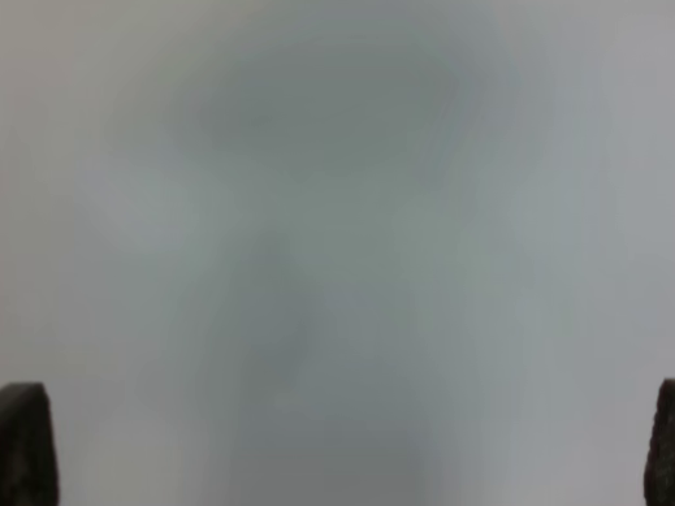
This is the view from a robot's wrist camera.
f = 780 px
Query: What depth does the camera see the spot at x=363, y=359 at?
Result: That's 0.326 m.
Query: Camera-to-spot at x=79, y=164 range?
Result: About 0.353 m.
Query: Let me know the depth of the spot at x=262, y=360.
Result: That's 0.325 m.
